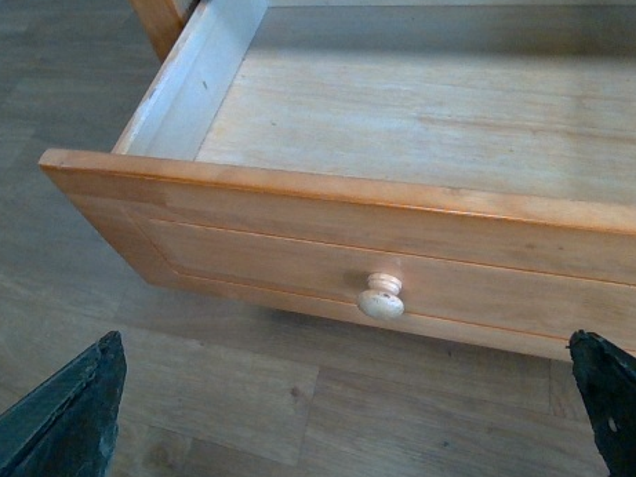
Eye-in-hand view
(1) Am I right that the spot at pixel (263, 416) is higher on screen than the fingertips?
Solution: No.
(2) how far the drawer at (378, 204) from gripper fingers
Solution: Around 139 mm, I'd say.
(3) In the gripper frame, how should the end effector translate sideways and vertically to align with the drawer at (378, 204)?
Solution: Shift 27 mm right and 41 mm down.
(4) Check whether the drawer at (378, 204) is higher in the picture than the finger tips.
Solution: Yes.
